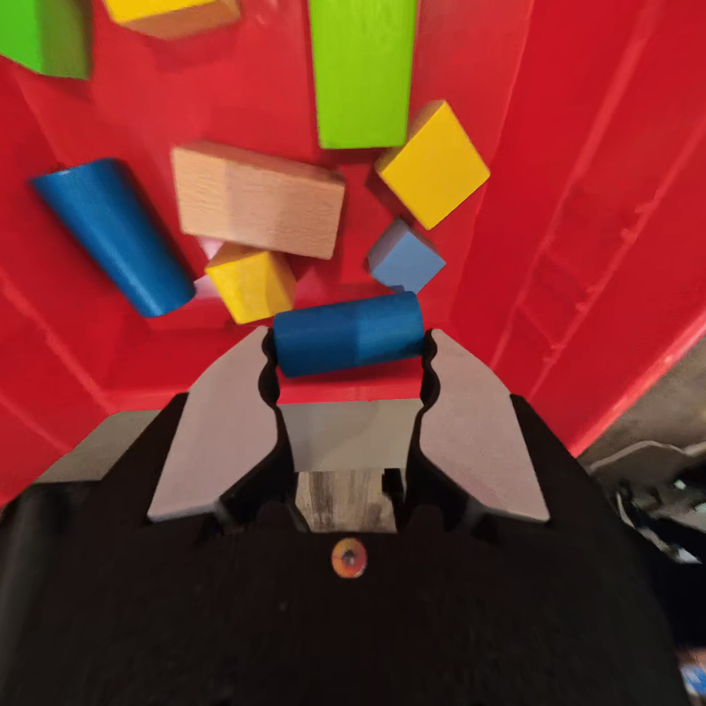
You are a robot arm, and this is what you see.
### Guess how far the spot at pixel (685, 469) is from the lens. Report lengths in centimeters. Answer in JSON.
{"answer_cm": 195}

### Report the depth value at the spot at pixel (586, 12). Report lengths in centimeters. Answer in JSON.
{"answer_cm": 9}

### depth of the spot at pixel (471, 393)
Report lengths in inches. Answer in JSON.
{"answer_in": 4}

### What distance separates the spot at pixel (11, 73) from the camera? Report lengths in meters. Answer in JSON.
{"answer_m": 0.10}

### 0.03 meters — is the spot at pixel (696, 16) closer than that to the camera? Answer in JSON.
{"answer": false}

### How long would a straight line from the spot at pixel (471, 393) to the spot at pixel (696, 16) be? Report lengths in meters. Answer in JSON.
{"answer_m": 0.10}

